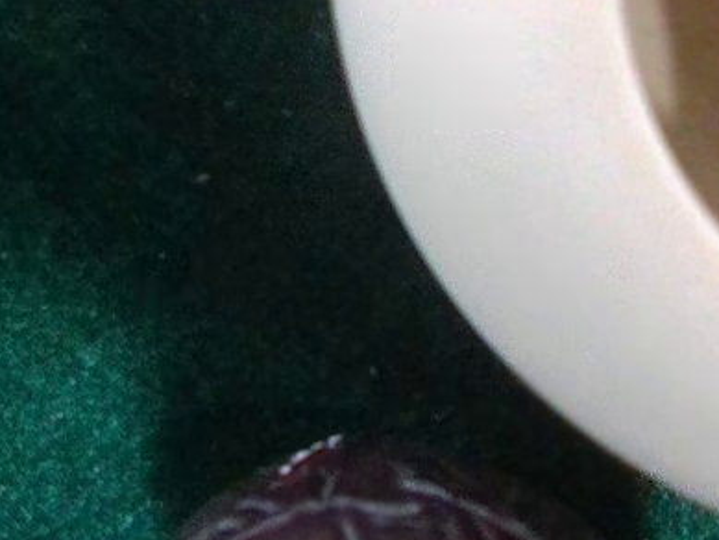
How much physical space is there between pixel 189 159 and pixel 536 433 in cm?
5.5

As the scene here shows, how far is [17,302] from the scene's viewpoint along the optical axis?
15.2 centimetres

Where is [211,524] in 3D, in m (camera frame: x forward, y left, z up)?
(0.120, 0.016, -0.028)

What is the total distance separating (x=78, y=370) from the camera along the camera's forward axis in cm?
15.3

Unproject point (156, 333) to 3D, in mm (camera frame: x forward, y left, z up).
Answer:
(148, 27, -8)

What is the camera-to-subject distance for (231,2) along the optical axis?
13.3cm

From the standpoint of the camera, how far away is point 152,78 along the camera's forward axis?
5.43 inches

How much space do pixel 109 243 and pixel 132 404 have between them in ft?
0.075

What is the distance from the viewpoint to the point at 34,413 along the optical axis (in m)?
0.157

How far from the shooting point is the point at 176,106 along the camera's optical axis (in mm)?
138

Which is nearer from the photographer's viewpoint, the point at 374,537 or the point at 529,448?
the point at 374,537

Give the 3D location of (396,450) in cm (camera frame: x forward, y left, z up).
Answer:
(12.2, -0.4, -2.0)

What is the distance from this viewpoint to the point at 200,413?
150 millimetres

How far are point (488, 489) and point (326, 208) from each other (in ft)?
0.132

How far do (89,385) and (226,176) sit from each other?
3.7cm

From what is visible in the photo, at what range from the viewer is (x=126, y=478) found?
0.513ft

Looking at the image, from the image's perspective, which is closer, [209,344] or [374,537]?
[374,537]

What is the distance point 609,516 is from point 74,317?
7.4cm

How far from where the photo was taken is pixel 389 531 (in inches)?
4.39

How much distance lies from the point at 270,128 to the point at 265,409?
37 millimetres
